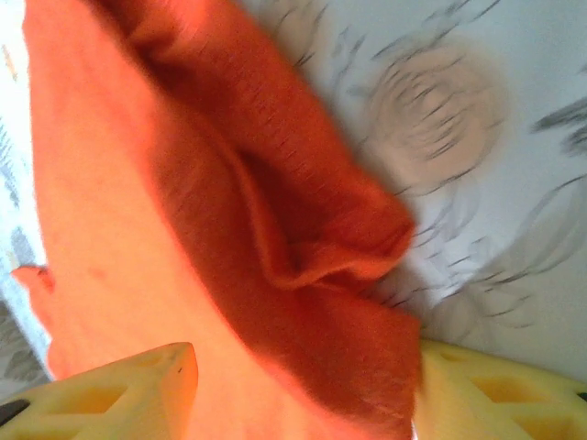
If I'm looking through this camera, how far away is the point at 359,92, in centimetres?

7.7

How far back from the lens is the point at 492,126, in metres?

0.063

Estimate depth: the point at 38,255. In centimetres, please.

34.8

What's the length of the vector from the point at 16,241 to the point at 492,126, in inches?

19.4

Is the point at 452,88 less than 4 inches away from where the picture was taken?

yep

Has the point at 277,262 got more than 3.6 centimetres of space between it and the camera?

yep

